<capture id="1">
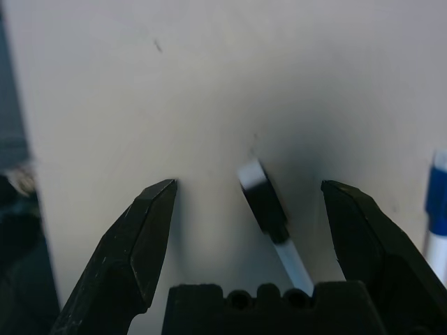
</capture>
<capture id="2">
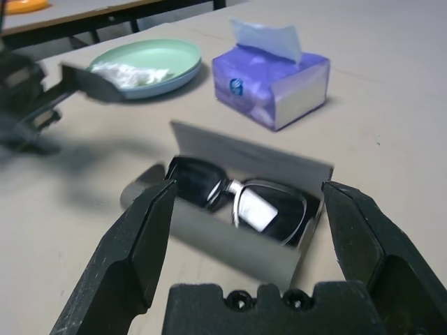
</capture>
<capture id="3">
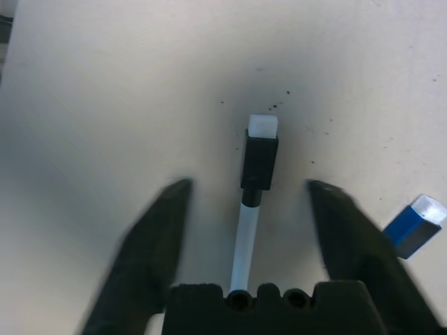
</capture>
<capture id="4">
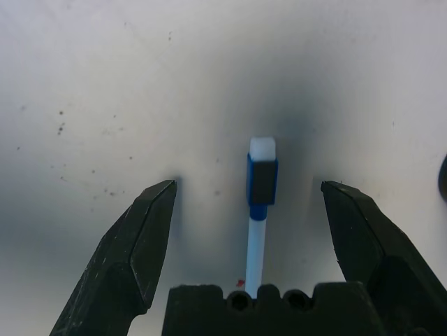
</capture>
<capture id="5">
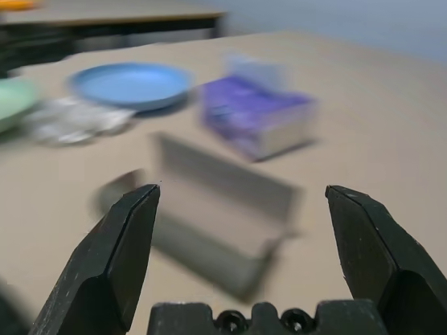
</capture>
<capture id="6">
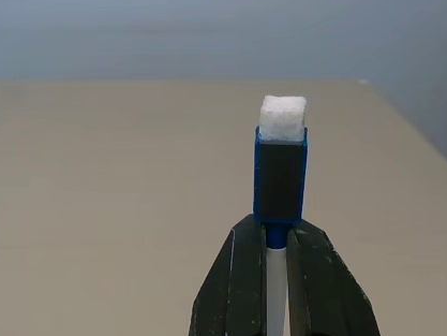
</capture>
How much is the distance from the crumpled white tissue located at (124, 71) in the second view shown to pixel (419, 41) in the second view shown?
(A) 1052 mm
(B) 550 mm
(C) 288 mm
B
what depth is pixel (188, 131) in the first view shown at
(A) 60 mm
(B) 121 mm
B
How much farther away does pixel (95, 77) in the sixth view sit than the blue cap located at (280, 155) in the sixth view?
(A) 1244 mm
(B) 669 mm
A
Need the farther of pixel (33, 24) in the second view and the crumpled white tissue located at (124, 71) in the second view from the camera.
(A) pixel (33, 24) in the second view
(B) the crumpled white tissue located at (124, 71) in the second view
A
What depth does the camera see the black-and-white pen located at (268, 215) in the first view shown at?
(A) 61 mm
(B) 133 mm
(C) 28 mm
B
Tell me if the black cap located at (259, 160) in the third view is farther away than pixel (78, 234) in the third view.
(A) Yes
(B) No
B
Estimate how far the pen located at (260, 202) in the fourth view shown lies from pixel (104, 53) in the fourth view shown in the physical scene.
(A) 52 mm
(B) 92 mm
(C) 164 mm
B
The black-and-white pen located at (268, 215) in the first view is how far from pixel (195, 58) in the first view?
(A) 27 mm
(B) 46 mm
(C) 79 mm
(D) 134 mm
C
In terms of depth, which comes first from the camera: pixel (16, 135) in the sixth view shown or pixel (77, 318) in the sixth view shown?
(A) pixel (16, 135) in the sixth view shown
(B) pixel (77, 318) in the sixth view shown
B
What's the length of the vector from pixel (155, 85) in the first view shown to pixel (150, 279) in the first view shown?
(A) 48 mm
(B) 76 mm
B
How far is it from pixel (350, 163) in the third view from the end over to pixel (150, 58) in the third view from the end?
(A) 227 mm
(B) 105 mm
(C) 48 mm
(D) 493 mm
B
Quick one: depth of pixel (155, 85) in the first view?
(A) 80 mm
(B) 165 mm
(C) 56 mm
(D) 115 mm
D
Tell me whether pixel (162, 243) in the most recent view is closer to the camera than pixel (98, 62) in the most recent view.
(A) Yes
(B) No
A
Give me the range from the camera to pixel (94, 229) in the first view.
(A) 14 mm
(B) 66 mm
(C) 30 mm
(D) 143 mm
D
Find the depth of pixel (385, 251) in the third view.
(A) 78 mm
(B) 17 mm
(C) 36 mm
A
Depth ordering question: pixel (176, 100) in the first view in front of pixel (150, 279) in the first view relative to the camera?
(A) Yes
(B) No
B
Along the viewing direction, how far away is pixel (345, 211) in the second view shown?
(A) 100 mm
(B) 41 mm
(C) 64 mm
A
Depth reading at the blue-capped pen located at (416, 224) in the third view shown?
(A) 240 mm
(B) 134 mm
B
